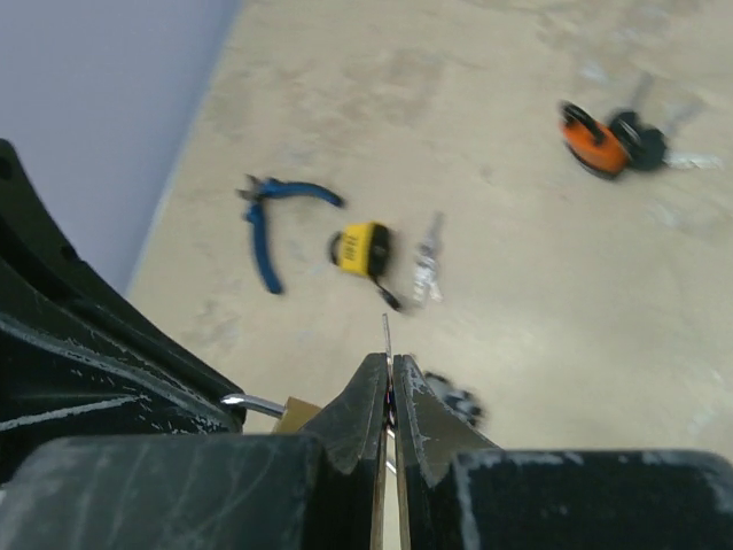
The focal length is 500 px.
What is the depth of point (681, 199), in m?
0.328
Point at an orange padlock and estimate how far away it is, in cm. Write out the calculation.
Location: (593, 144)
Endpoints: (562, 113), (619, 171)
Size in the image = √((619 - 562)² + (171 - 113)²) = 81 px
Physical size ≈ 5.6 cm
Depth = focal length × physical size / size in the image = 500 × 5.6 / 81 = 34.6 cm
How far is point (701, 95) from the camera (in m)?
0.337
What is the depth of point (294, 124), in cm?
57.1
